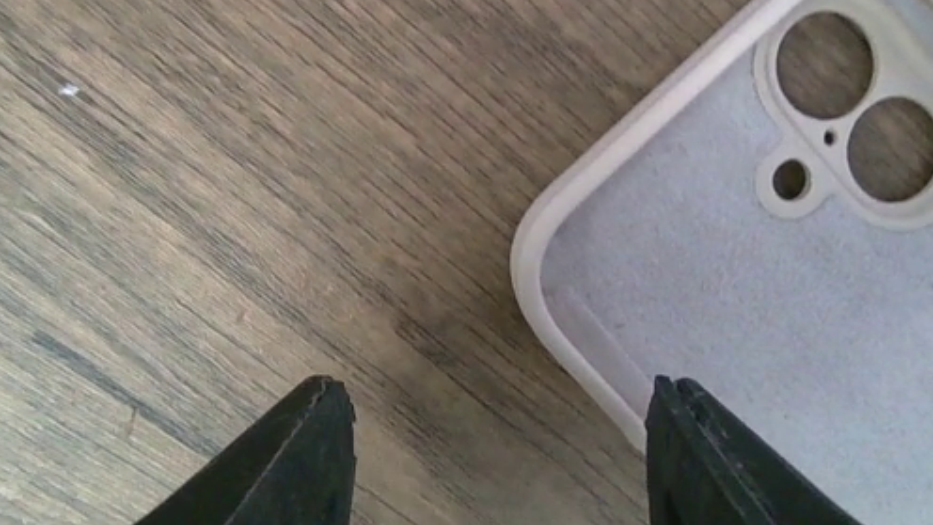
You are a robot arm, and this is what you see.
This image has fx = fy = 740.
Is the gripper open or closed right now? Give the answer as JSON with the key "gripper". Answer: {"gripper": "open"}
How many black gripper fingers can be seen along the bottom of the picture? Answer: Two fingers
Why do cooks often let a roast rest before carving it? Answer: Resting helps the meat hold on to its juices when it is cut.
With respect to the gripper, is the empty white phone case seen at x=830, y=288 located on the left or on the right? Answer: Right.
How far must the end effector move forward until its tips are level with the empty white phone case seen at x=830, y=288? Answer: ~22 mm.
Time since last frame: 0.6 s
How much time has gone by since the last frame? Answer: 0.6 s
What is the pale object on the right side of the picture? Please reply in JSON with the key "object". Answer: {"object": "phone case"}
